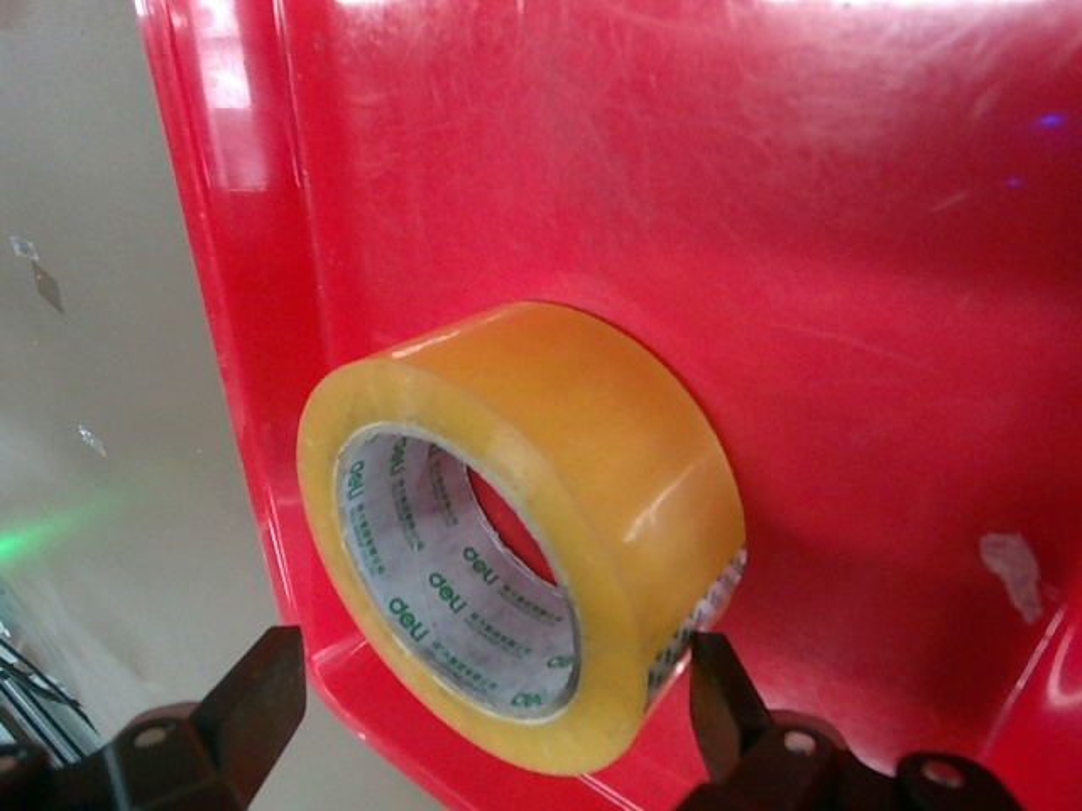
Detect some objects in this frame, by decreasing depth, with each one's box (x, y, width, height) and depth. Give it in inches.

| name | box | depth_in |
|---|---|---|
| yellow tape roll | [298, 302, 446, 472] | 5.0 |
| red plastic tray | [137, 0, 945, 811] | 4.7 |

